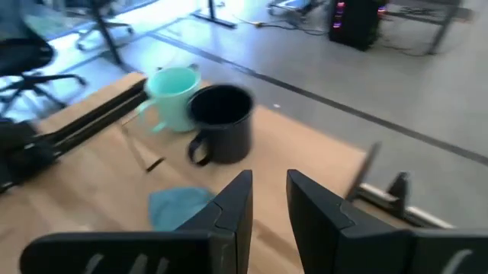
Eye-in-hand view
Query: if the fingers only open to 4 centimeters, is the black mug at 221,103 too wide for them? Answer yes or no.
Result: Yes.
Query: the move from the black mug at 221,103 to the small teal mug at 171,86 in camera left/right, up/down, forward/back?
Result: Left by 9.3 centimeters, up by 3.6 centimeters, forward by 3.9 centimeters.
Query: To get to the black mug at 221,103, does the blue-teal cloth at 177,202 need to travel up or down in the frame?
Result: Up.
